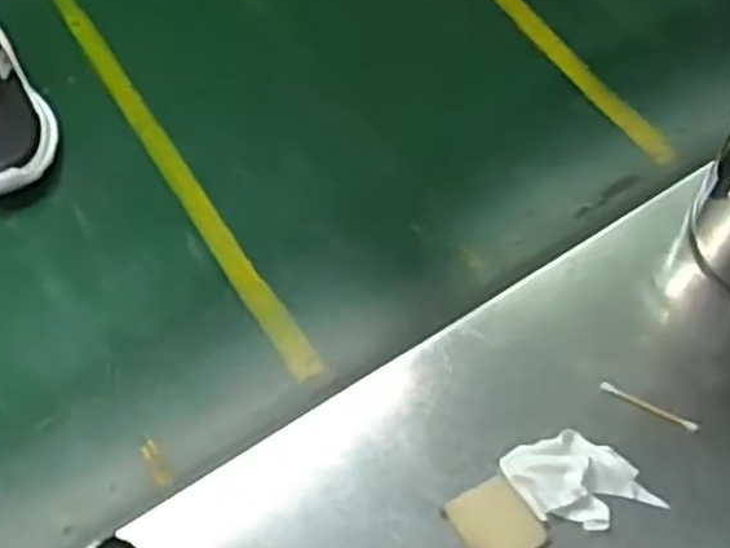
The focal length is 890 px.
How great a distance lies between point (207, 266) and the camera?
717 mm

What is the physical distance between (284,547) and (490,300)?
0.770 ft

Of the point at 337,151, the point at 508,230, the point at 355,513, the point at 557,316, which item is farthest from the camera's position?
the point at 337,151

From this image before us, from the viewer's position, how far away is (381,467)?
1.957 feet

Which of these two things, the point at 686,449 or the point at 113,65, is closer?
the point at 686,449

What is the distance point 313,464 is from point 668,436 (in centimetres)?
24.7

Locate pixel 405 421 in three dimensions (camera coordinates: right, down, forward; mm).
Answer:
(28, 103, 612)

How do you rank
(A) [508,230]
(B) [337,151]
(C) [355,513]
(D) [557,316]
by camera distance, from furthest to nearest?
(B) [337,151] > (A) [508,230] > (D) [557,316] > (C) [355,513]

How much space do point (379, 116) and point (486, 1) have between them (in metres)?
0.167

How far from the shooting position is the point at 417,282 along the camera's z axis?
704 mm

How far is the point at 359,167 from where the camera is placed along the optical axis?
785 mm

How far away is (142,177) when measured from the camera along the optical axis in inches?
30.28

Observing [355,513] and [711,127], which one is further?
[711,127]

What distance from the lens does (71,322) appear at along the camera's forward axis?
70.0 cm

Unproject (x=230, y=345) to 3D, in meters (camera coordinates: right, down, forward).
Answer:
(-0.103, 0.055, 0.681)

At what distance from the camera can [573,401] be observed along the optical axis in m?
0.616

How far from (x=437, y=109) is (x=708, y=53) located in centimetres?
26.6

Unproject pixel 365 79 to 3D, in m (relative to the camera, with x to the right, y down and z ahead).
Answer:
(0.000, -0.182, 0.839)

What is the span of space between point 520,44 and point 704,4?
0.213 m

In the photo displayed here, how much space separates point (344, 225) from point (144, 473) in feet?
0.847

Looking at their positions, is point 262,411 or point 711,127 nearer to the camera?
point 262,411

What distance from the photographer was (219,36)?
85.6cm

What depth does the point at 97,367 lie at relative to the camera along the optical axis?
0.678 meters
